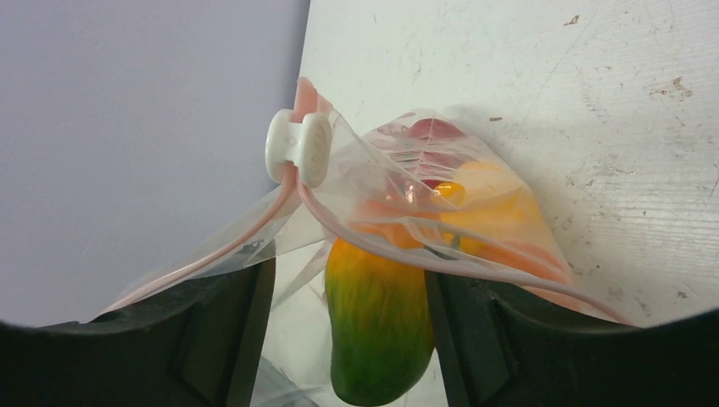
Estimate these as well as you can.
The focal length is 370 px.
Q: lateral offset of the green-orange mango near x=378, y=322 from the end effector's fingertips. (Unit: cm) 1.0 cm right
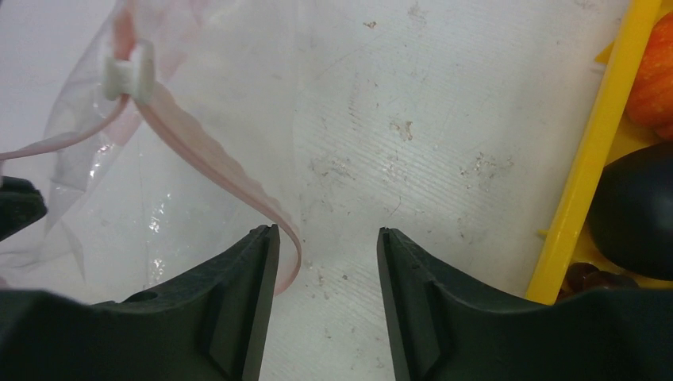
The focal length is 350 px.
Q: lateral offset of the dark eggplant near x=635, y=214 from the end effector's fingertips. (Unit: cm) 15.9 cm right
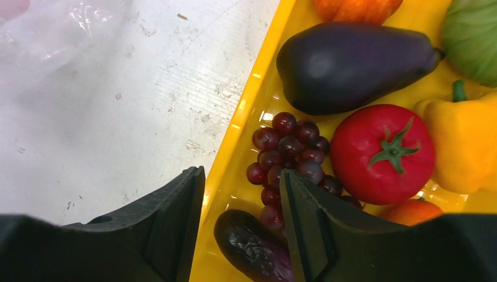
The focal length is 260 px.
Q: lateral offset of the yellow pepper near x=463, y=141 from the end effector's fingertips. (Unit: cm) 16.2 cm right
